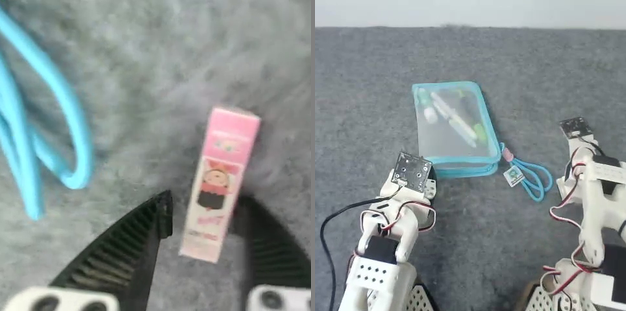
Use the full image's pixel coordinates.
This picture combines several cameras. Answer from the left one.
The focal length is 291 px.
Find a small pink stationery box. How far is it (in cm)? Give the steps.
Location: (221, 162)
Opposite edges: (195, 178), (239, 190)
Size in pixels = sqrt((239 - 195)**2 + (190 - 178)**2) = 46 px
Actual size ~ 1.7 cm
Distance from the camera = focal length * actual size / size in pixels = 291 * 1.7 / 46 = 10.8 cm
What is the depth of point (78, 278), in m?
0.082
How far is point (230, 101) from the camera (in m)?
0.114
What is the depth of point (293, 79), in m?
0.112
